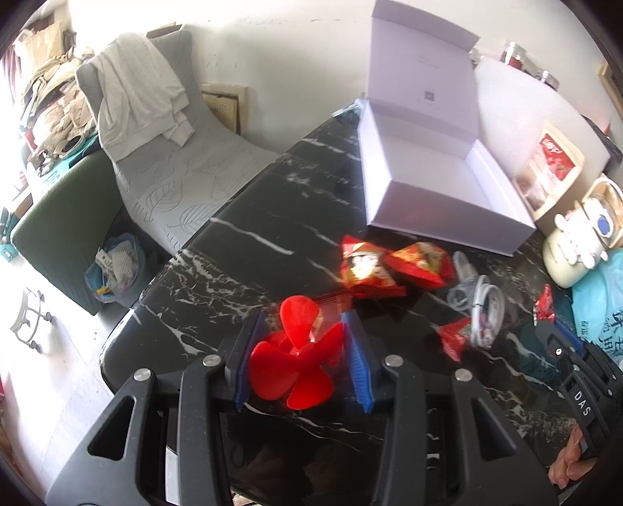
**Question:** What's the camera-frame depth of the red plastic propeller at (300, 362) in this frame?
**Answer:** roughly 9.0 cm

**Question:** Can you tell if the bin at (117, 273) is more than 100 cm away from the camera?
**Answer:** no

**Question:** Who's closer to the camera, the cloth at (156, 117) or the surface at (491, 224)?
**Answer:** the surface at (491, 224)

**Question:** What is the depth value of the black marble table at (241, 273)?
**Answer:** roughly 19.1 cm

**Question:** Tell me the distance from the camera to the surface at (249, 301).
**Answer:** roughly 17.7 cm

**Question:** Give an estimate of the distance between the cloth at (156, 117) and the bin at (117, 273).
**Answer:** roughly 52.3 cm

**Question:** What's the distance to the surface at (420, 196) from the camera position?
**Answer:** roughly 19.5 cm

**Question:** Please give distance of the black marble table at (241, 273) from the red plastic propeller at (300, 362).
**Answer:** roughly 11.6 cm

